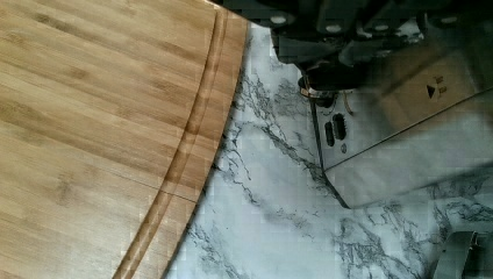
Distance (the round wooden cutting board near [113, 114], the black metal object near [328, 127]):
15cm
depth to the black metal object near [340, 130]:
22cm
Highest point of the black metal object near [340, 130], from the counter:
7cm
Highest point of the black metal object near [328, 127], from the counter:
5cm
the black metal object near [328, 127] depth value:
24cm
